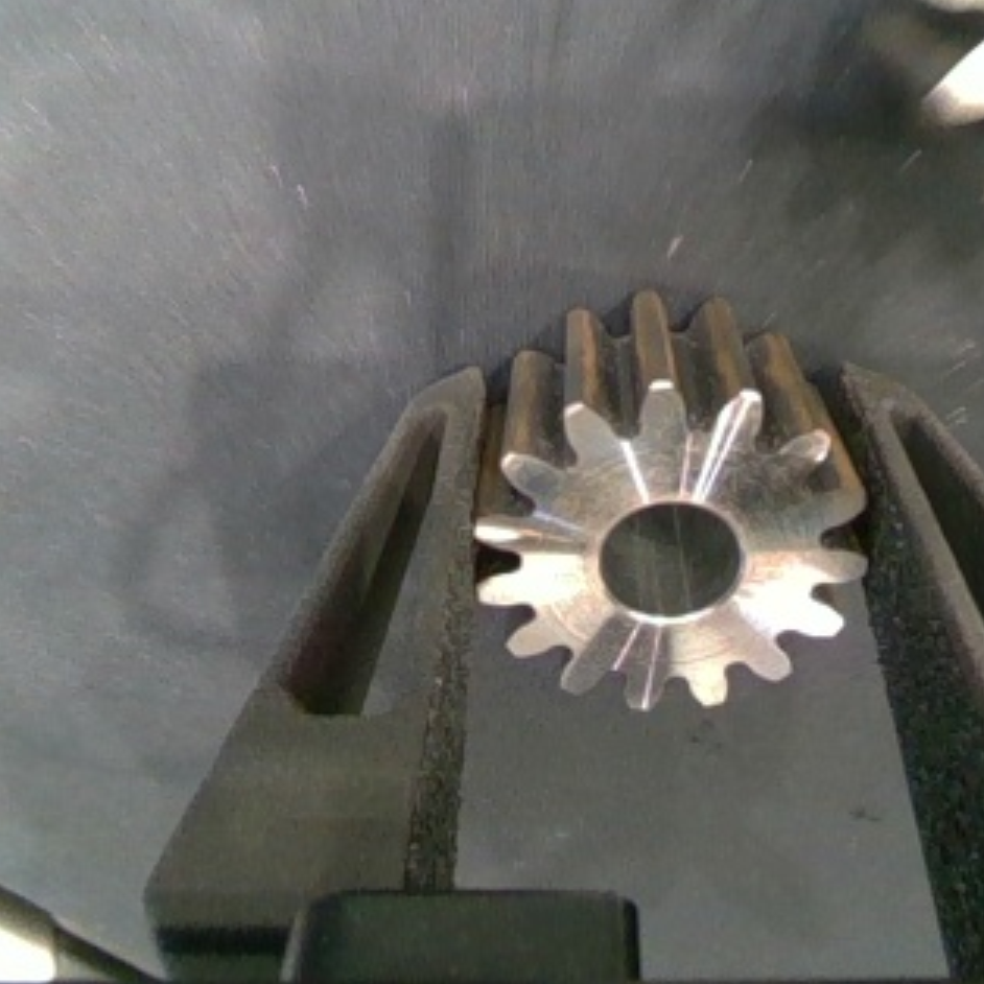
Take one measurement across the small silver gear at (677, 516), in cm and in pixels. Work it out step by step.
True size: about 4.7 cm
Endpoints: (633, 707), (726, 304)
Size in pixels = sqrt((726 - 633)^2 + (707 - 304)^2) = 414 px
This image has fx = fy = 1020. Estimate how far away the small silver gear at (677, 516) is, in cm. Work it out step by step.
Depth = focal length * true size / size in pixels = 1020 * 4.7 / 414 = 11.6 cm
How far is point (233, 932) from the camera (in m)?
0.062
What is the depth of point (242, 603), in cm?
14.3
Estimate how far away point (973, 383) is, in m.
0.124
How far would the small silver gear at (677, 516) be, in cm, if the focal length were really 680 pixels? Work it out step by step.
Depth = focal length * true size / size in pixels = 680 * 4.7 / 414 = 7.7 cm
